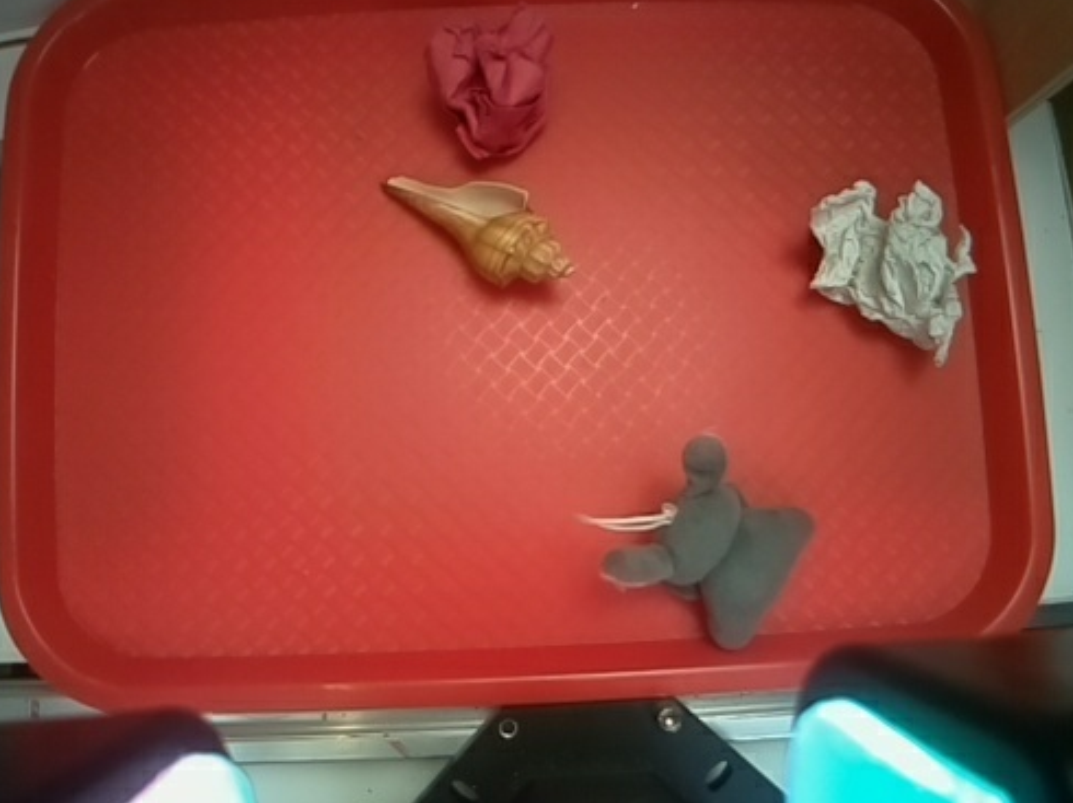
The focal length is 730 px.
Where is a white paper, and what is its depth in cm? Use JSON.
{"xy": [892, 263], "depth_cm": 26.8}
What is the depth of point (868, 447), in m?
0.290
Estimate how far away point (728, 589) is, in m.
0.266
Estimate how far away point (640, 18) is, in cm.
30.5
